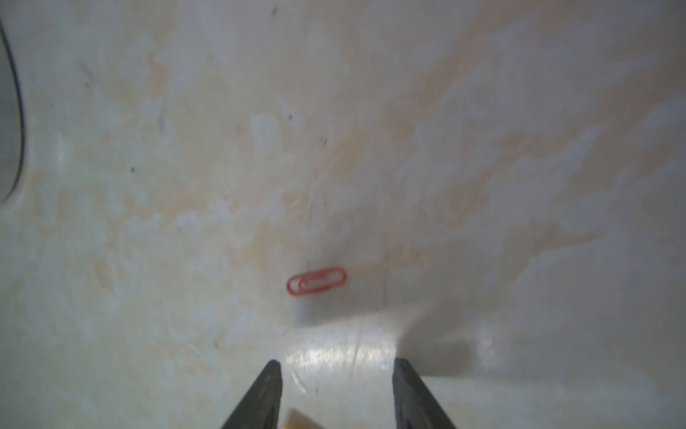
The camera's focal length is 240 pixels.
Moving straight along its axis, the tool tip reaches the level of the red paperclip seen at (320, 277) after 1.6 centimetres.
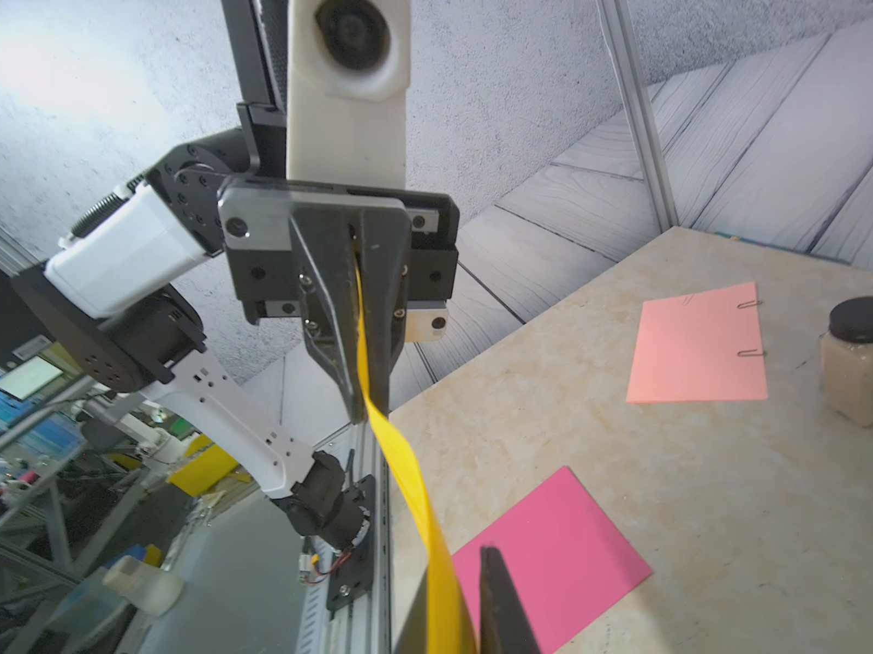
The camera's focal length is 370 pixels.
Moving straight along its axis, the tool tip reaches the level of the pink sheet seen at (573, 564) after 17.8 centimetres.
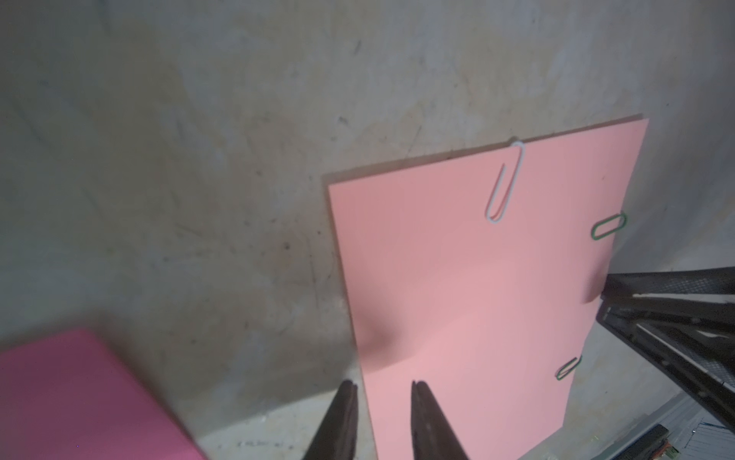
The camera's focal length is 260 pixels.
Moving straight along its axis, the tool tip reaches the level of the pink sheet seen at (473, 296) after 2.5 centimetres.
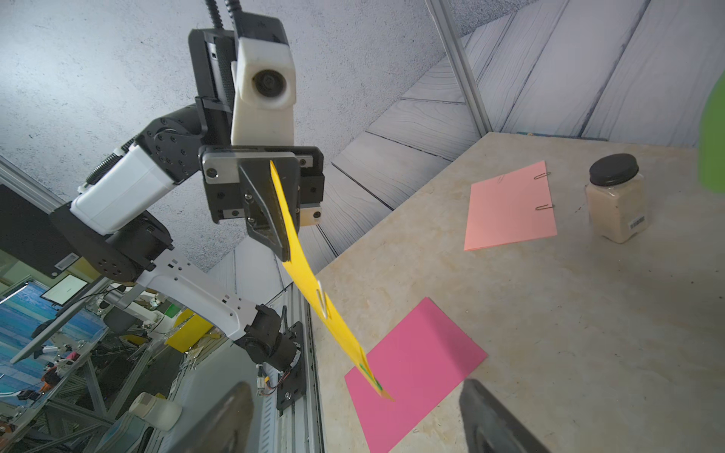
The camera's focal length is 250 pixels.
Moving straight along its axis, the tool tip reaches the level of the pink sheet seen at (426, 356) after 21.7 centimetres.
